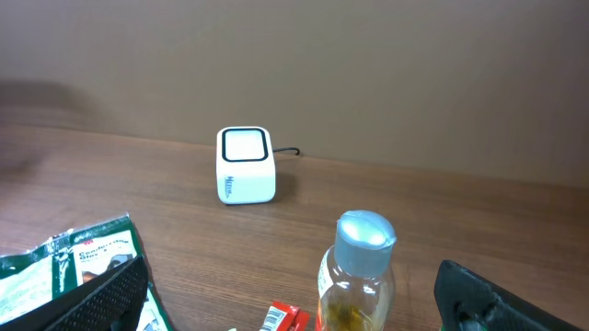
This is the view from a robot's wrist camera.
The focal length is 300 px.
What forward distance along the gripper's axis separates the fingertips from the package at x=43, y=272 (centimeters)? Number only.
16.5
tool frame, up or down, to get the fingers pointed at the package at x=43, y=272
down
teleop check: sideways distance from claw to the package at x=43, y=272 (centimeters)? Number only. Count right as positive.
-26.5
